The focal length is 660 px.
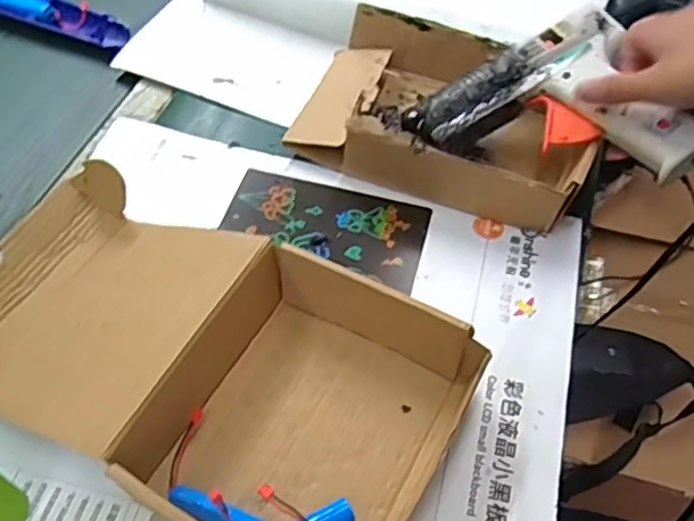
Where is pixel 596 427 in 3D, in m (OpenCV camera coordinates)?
(0.308, 0.206, 0.802)

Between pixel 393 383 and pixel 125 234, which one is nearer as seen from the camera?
pixel 393 383

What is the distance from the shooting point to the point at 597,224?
39.25 inches

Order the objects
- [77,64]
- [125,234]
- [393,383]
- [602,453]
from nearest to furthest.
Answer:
[393,383] → [125,234] → [77,64] → [602,453]

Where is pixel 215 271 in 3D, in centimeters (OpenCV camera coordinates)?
(-7.9, 0.7, 39.9)

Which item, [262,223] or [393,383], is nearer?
[393,383]

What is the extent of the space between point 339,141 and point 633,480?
565 mm

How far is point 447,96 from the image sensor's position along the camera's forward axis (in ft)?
1.640

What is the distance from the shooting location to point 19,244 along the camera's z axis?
433 millimetres

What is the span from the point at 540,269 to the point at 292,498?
232 millimetres

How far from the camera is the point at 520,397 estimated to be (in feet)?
1.314

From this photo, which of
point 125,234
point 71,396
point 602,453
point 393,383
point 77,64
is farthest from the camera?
point 602,453

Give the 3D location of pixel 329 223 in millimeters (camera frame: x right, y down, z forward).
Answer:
(-13, -26, 485)

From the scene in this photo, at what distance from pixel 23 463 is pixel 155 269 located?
5.28 inches

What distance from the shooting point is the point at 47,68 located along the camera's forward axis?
1.876 feet

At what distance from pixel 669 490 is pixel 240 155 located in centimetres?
62.9

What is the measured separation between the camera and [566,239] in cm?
48.0

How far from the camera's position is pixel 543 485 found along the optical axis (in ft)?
1.199

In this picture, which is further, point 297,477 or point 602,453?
point 602,453

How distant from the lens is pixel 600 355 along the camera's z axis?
2.729 ft

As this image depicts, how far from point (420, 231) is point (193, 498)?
0.245 meters

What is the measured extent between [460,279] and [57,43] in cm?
40.3

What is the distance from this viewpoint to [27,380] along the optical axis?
0.369 metres
